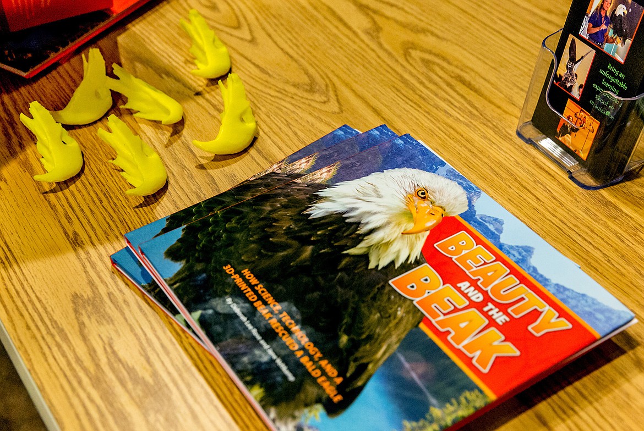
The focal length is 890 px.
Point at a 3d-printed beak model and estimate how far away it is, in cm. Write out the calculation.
Location: (232, 121)
Edges: (226, 154), (238, 76)
Apparent span = √((238 - 226)² + (154 - 76)²) = 79 px
Physical span ≈ 5.8 cm
Distance from the camera = focal length × physical span / apparent span = 890 × 5.8 / 79 = 65.3 cm
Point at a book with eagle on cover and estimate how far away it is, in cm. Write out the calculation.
Location: (238, 194)
Edges: (124, 273), (382, 125)
Apparent span = √((382 - 124)² + (273 - 125)²) = 297 px
Physical span ≈ 20.7 cm
Distance from the camera = focal length × physical span / apparent span = 890 × 20.7 / 297 = 62.0 cm
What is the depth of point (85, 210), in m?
0.61
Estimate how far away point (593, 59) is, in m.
0.59
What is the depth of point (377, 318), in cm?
53.0
